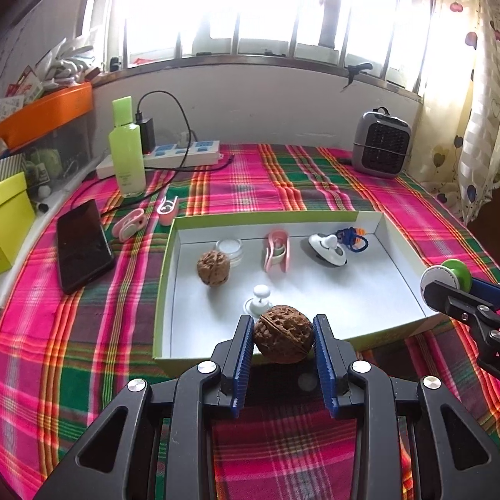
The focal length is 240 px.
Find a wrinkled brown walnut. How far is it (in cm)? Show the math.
Position in the image: (283, 332)
Endpoints: (259, 318), (307, 352)
Size in pixels = √((307 − 259)² + (352 − 318)²) = 59 px
Actual size ≈ 2.8 cm
Distance from the camera = focal length × actual size ÷ size in pixels = 240 × 2.8 ÷ 59 = 11.4 cm
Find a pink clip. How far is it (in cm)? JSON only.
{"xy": [168, 209], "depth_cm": 26.7}
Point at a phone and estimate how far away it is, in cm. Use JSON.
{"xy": [85, 255], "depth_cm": 19.8}
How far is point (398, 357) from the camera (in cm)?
17.6
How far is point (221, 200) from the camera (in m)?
0.307
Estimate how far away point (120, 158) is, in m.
0.255
